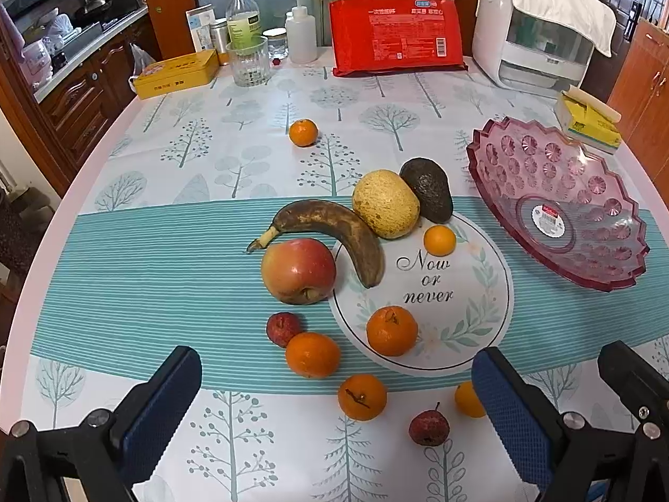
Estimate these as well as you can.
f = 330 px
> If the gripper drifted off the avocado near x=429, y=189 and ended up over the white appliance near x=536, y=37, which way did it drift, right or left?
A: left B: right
B
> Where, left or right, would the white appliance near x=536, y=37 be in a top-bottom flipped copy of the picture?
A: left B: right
B
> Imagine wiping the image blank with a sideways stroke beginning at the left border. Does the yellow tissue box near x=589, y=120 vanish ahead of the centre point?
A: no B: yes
A
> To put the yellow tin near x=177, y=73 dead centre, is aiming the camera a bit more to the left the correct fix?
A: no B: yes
B
